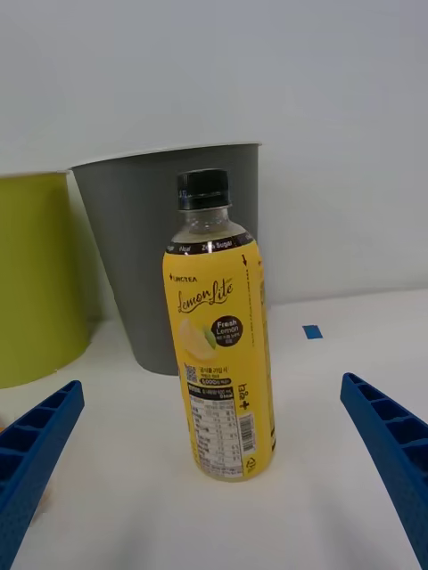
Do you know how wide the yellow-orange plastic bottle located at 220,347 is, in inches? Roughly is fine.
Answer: About 2 in.
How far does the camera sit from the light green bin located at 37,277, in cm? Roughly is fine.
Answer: Depth: 38 cm.
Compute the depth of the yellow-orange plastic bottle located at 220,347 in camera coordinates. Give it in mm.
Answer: Its depth is about 205 mm.
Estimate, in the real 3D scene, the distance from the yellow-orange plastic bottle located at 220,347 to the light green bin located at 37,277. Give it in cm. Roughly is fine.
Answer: About 27 cm apart.
